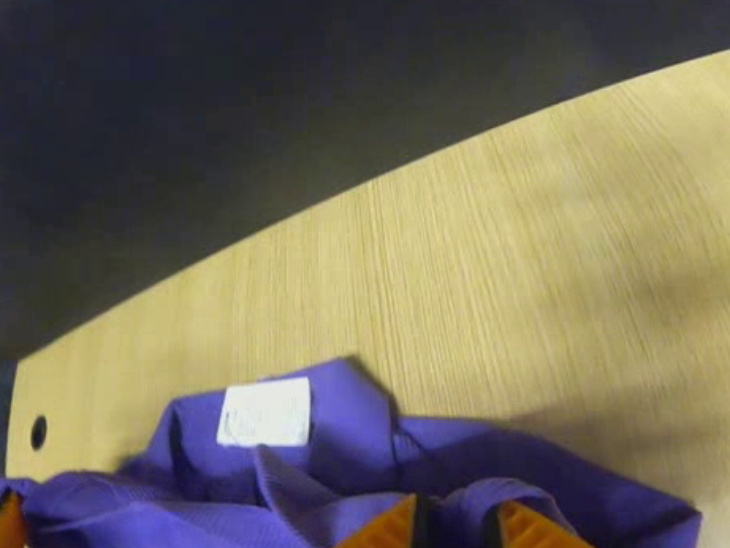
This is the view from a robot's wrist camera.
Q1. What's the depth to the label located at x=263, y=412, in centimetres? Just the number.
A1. 33.4

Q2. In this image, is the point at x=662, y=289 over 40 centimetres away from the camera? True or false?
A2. false

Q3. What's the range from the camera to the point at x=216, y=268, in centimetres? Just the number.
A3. 46.5

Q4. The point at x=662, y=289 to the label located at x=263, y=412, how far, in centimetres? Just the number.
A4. 26.8

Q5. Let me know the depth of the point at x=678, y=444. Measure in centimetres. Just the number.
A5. 19.9

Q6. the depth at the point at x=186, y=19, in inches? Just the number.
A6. 8.3

